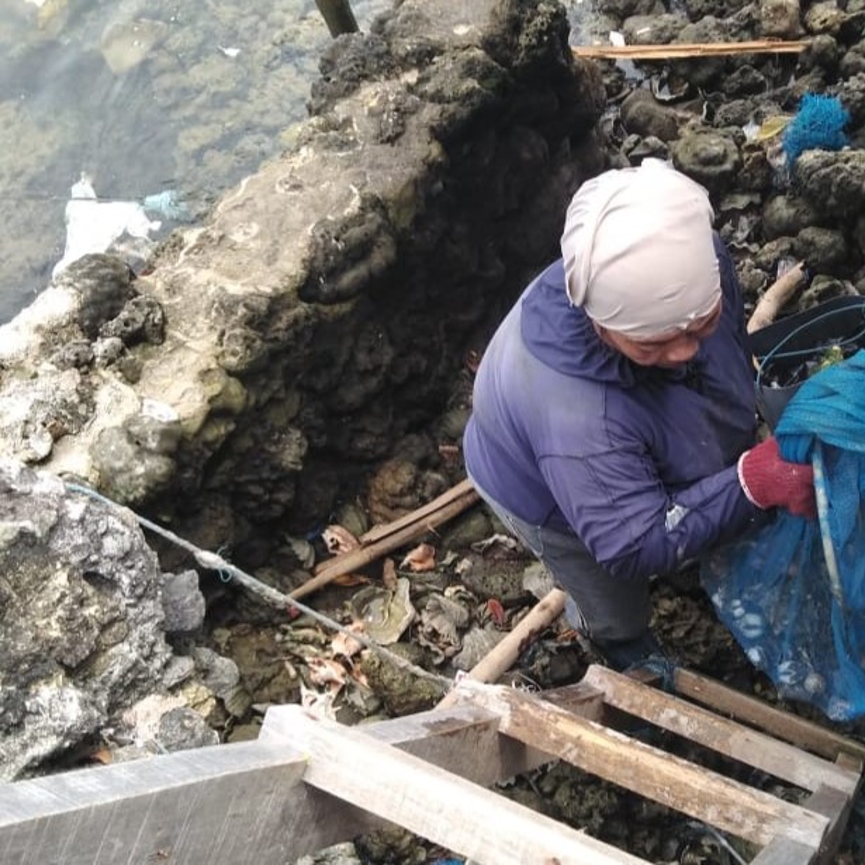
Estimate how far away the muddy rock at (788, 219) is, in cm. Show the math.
Edges: (761, 217), (816, 217)
True span: about 26.8 cm
Apparent span = 816 - 761 = 55 px
Focal length: about 1030 px
Distance = focal length * true span / apparent span = 1030 * 26.8 / 55 = 501.9 cm
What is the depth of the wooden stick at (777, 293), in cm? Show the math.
Edges: (802, 262), (749, 333)
True span: about 39.9 cm
Apparent span = sqrt((802 - 749)^2 + (333 - 262)^2) = 89 px
Distance = focal length * true span / apparent span = 1030 * 39.9 / 89 = 461.8 cm
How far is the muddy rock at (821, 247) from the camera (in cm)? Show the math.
Edges: (794, 248), (848, 248)
True span: about 25.1 cm
Apparent span = 848 - 794 = 54 px
Distance = focal length * true span / apparent span = 1030 * 25.1 / 54 = 478.8 cm
